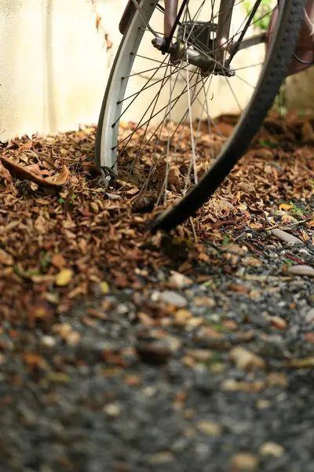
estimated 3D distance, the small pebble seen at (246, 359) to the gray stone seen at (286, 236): 0.36 m.
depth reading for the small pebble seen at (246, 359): 0.98 m.
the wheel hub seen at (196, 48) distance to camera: 1.27 m.
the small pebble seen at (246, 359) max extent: 0.04 m.
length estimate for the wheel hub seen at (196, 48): 0.13 m.
